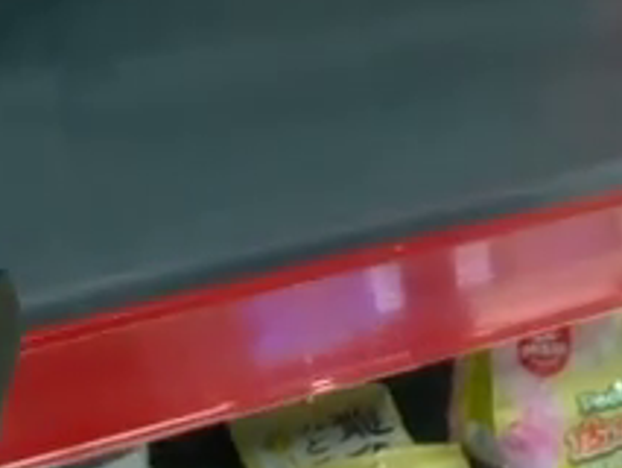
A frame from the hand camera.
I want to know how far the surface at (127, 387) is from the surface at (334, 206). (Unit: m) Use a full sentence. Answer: Between the surface at (127, 387) and the surface at (334, 206), the distance is 0.083 m.
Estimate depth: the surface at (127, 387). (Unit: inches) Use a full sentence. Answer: The z-distance from the camera to the surface at (127, 387) is 10.6 in.
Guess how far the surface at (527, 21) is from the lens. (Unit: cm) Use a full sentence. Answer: In camera coordinates, the surface at (527, 21) has a depth of 39.9 cm.
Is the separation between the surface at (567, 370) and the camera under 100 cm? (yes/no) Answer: yes
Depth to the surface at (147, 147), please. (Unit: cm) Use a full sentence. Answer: In this image, the depth of the surface at (147, 147) is roughly 32.9 cm.
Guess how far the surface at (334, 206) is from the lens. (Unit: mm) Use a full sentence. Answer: The z-distance from the camera to the surface at (334, 206) is 297 mm.
